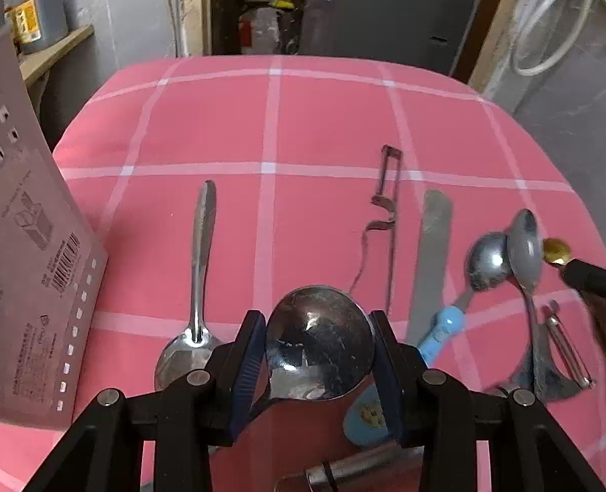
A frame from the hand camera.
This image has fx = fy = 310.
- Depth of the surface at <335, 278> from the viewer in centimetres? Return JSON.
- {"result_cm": 16.2}
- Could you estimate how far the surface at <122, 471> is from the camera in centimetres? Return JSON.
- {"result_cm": 4.8}
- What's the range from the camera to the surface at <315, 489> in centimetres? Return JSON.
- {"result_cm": 9.3}
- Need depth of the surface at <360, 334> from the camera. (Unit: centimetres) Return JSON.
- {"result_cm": 10.4}
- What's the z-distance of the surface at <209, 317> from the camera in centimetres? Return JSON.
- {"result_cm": 14.5}
